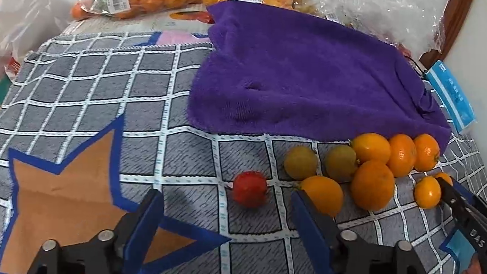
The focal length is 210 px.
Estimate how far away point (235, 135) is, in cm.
16.7
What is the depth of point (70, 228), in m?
0.103
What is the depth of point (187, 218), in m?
0.122
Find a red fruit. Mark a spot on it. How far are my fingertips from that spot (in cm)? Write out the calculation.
Where the fingertips would meet: at (226, 193), depth ~ 13.1 cm
Red fruit: at (250, 185), depth ~ 12.5 cm
Forward = object depth - fingertip depth = 12.5 - 13.1 = -0.6 cm
Right of the fingertips ~ 1.5 cm
Down from the fingertips ~ -0.6 cm
Total distance = sqrt(forward**2 + right**2 + down**2) = sqrt((-0.6)**2 + 1.5**2 + (-0.6)**2) = 1.7 cm
